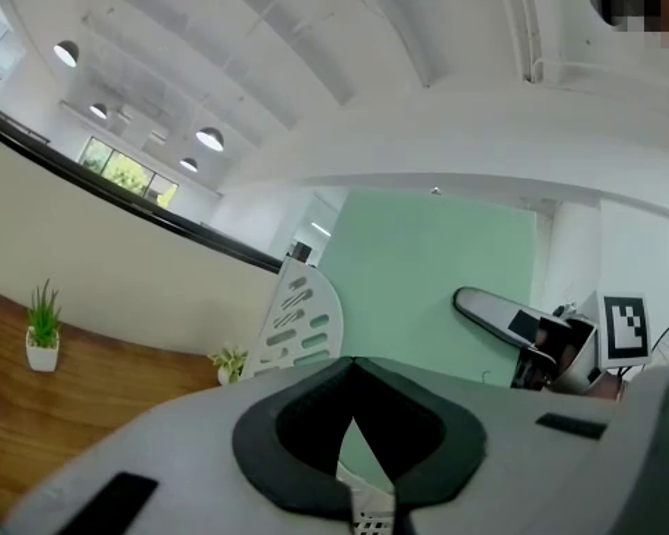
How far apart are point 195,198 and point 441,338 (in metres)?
6.80

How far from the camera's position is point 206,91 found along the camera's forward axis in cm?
302.3

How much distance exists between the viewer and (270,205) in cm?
357.1

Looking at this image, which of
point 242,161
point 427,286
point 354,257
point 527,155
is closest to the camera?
point 427,286

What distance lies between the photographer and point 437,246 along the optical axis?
7.85 inches

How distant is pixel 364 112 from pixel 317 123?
3.394 ft

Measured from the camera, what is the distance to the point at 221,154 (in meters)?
5.05

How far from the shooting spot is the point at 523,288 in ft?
0.50

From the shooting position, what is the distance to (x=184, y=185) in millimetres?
4996

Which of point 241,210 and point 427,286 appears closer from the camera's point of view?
point 427,286

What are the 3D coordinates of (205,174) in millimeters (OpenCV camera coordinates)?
(-3732, -2578, 5174)

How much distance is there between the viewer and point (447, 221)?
0.20 metres

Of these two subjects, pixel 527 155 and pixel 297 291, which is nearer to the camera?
pixel 297 291

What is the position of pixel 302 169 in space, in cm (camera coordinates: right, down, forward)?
(-48.4, -140.6, 280.6)

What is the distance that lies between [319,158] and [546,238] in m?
3.42

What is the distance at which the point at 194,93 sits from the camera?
309.7 cm

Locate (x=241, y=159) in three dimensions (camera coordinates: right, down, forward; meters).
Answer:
(-2.596, -2.905, 5.077)

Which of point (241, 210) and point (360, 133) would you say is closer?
point (360, 133)

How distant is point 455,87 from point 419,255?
8.603 feet

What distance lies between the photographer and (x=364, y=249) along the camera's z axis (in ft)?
0.76

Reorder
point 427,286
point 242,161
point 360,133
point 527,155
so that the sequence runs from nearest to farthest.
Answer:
1. point 427,286
2. point 527,155
3. point 360,133
4. point 242,161

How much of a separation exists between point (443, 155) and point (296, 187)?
2.26m

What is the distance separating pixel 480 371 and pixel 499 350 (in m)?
0.03
